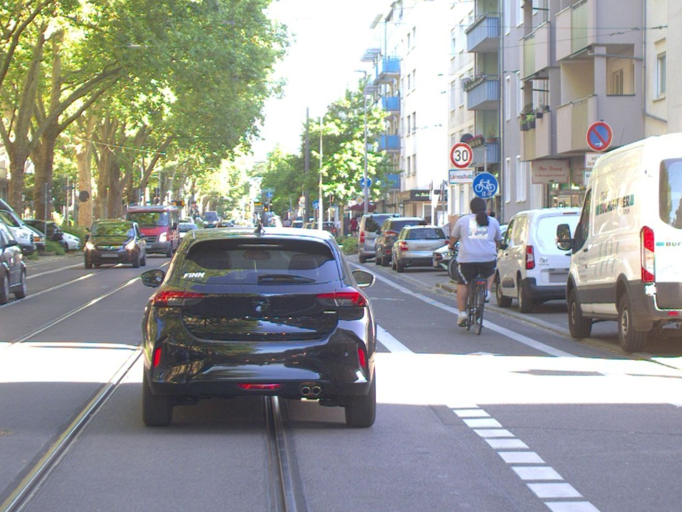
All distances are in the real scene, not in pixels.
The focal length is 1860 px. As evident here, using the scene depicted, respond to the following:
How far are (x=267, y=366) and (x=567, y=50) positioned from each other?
47.3 metres

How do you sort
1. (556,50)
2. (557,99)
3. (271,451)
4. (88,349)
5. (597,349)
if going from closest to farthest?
(271,451), (88,349), (597,349), (556,50), (557,99)

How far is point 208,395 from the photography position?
499 inches

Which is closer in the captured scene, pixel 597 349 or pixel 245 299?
pixel 245 299

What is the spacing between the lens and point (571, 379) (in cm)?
1831

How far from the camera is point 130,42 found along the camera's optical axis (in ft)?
241

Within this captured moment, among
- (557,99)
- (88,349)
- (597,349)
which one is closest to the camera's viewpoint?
(88,349)

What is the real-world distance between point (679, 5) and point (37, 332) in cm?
2900

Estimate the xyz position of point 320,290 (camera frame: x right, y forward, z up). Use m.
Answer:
(-0.14, 12.87, -0.24)

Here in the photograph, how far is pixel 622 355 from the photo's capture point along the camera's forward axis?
22033mm

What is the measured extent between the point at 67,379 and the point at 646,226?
7560 mm

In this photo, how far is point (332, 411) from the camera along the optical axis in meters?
13.1

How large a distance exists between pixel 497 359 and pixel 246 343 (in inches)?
337

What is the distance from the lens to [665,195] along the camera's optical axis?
21.1 meters

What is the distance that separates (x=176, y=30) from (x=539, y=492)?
2421 inches

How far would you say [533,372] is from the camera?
1895 cm

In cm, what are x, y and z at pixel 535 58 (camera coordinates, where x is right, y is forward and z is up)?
(771, 7382, 775)

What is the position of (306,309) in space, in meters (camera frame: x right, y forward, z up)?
(-0.24, 12.81, -0.36)

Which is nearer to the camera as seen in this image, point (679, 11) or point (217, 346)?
point (217, 346)

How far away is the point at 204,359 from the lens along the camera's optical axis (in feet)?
41.9

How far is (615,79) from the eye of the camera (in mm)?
51212

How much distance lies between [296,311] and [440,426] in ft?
6.39
